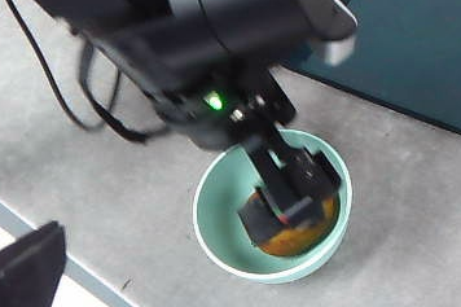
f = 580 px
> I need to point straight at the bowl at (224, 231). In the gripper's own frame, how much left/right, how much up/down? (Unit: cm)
Left 4.3 centimeters, then down 18.7 centimeters.
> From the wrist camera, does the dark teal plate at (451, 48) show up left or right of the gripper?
Right.
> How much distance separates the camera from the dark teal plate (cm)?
Approximately 53.5 centimeters.
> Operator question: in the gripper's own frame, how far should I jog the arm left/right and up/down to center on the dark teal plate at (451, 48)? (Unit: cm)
Right 15.7 centimeters, then down 7.9 centimeters.
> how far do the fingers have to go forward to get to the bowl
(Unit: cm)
Approximately 27.9 centimeters.
